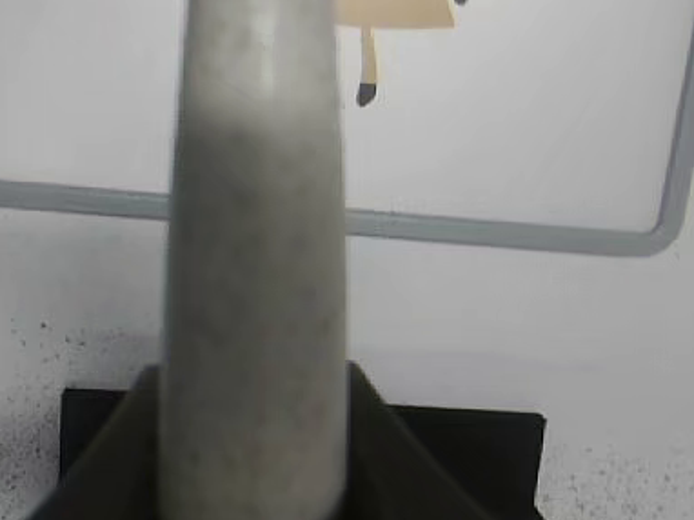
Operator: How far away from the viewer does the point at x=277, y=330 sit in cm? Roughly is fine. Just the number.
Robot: 9
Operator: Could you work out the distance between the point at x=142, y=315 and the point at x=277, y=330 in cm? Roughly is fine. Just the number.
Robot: 20
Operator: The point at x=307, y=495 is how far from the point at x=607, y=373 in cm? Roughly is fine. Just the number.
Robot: 23
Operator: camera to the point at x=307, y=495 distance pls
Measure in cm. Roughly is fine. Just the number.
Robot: 9
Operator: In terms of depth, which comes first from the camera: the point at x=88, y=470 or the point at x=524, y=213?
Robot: point at x=88, y=470
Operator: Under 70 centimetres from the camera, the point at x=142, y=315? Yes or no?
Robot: yes
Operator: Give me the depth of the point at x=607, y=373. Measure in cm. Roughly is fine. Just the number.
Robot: 30
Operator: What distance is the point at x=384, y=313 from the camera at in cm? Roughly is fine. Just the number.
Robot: 29
